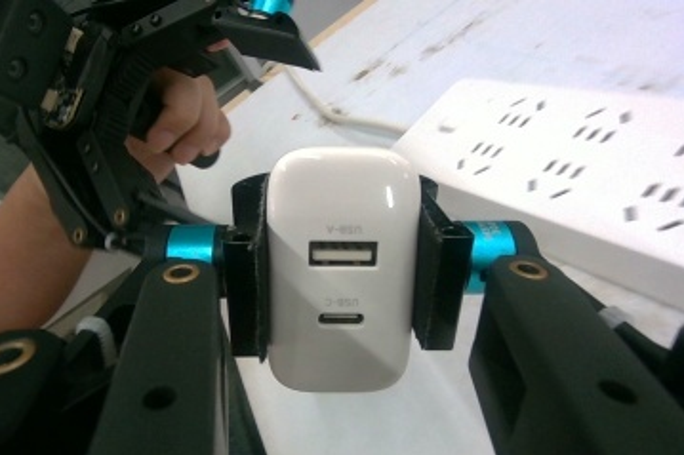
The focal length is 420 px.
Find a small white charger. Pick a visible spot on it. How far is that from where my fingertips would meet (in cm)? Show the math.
Where the fingertips would meet: at (329, 252), depth: about 11.2 cm
Small white charger: at (343, 191), depth: about 9.5 cm
Forward = object depth - fingertip depth = 9.5 - 11.2 = -1.7 cm
Right of the fingertips: about 0.2 cm
Down from the fingertips: about -1.5 cm
Total distance = sqrt(forward^2 + right^2 + down^2) = sqrt((-1.7)^2 + 0.2^2 + (-1.5)^2) = 2.3 cm
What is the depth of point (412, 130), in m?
0.275
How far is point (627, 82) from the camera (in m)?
0.250
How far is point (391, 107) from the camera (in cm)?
35.9
